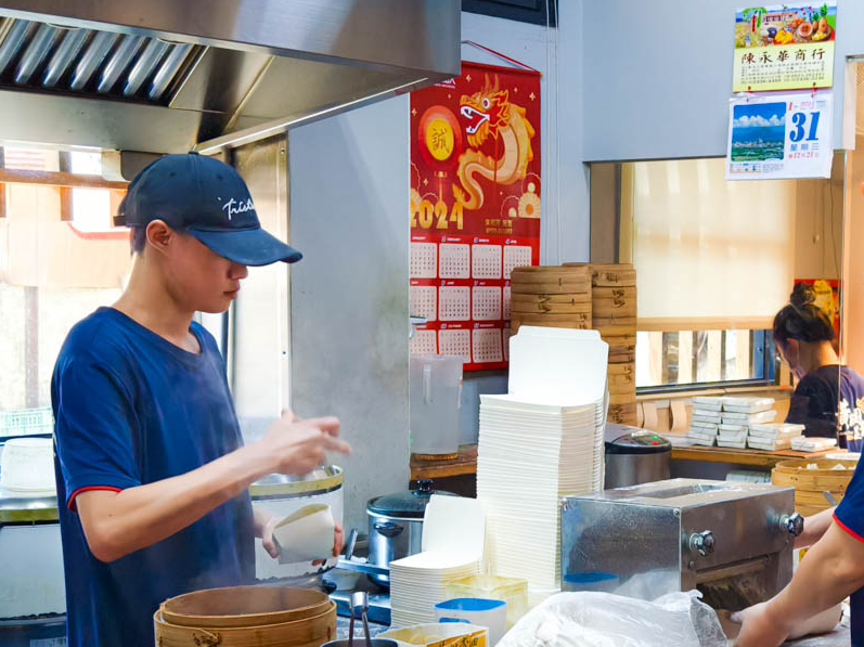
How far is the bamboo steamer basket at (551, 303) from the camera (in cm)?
572.3
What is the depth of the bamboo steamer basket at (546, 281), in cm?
575.8
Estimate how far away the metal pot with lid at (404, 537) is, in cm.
349.2
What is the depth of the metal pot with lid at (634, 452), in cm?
541.4
